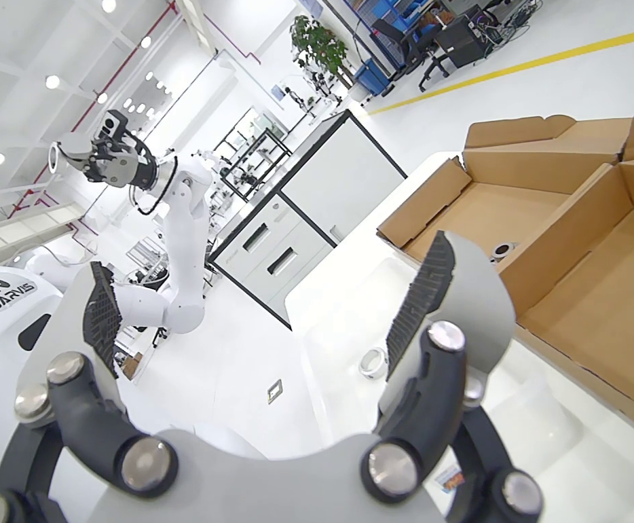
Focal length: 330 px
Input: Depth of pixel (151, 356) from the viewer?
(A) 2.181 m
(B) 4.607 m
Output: B
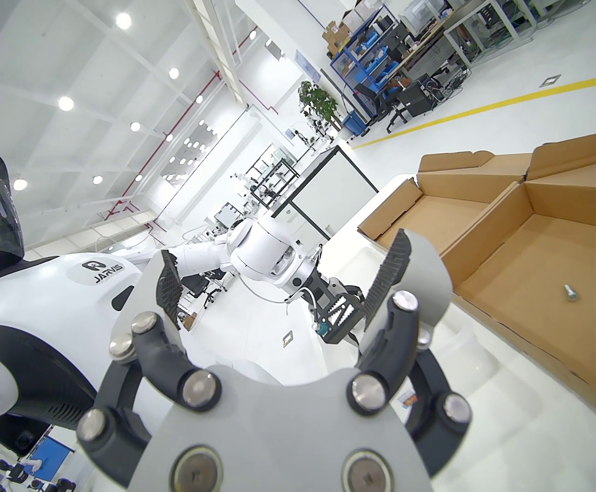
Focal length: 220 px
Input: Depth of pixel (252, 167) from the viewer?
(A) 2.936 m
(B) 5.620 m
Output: B
